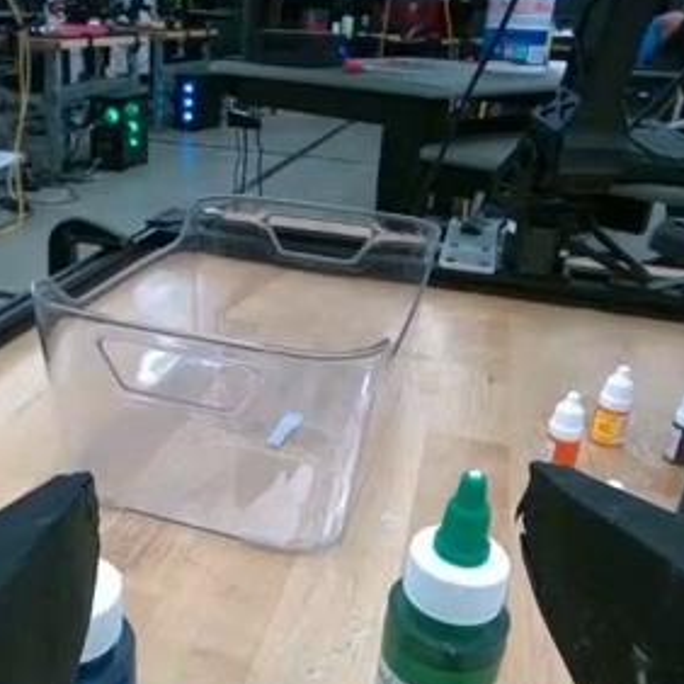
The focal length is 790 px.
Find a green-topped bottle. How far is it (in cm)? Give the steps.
Location: (445, 631)
Endpoints: (384, 618), (506, 639)
Span in the image = √((506 − 384)² + (639 − 618)²) = 124 px
Physical span ≈ 3.3 cm
Depth = focal length × physical span / span in the image = 790 × 3.3 / 124 = 21.0 cm
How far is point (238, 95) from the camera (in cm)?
124.6
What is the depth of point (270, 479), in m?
0.35
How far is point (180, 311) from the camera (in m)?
0.62
